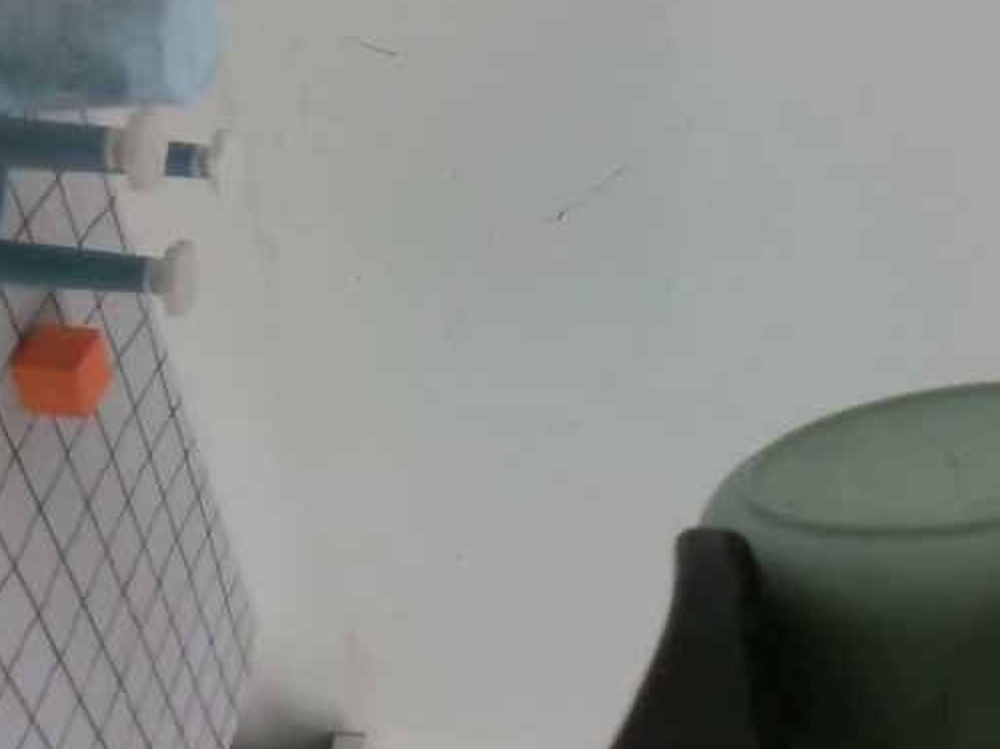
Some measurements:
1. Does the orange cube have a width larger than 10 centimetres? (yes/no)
no
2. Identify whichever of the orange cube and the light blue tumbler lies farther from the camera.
orange cube
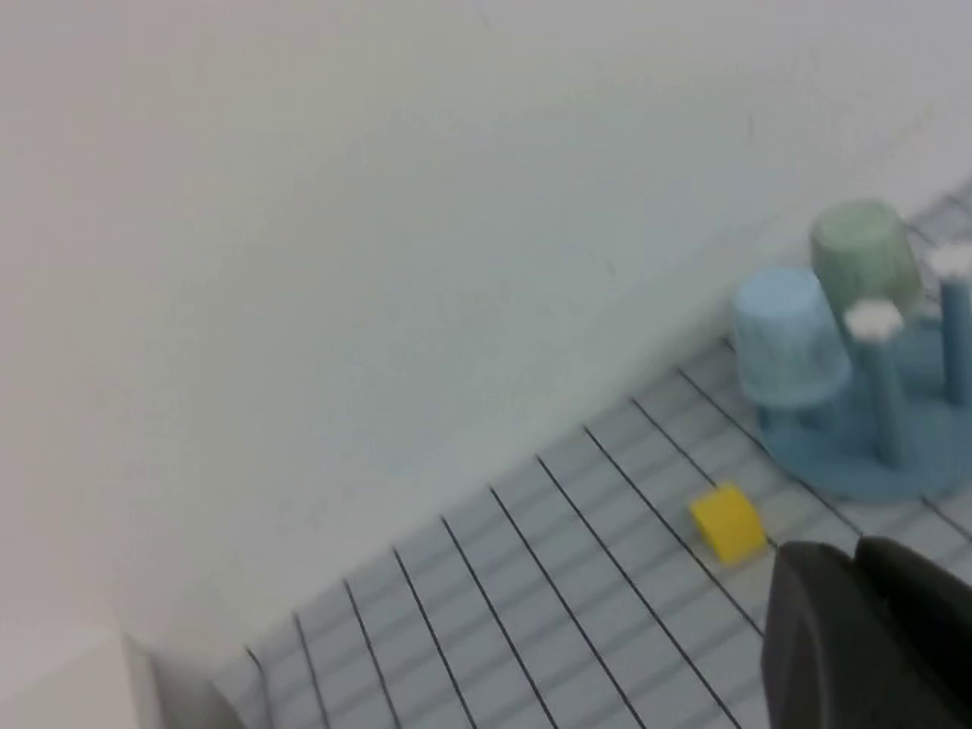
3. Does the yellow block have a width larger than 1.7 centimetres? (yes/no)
yes
